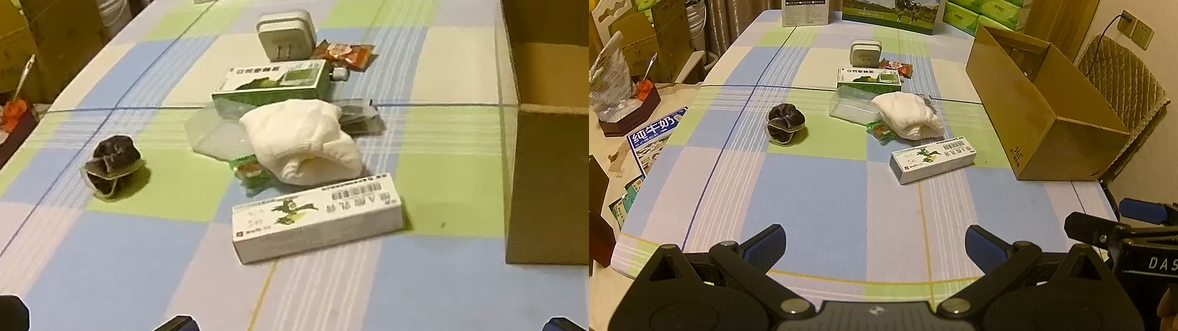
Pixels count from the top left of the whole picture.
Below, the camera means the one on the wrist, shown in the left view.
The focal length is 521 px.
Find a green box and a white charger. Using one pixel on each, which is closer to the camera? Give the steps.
Green box: at (272, 83), depth: about 51.0 cm
White charger: at (288, 34), depth: about 56.3 cm
Comparison: 51.0 < 56.3
Answer: green box
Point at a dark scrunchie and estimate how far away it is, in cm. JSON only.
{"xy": [114, 164], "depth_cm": 44.2}
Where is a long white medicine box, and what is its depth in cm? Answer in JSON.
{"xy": [317, 216], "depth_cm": 37.3}
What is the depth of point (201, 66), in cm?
62.3
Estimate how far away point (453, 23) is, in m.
0.629
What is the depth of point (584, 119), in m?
0.261
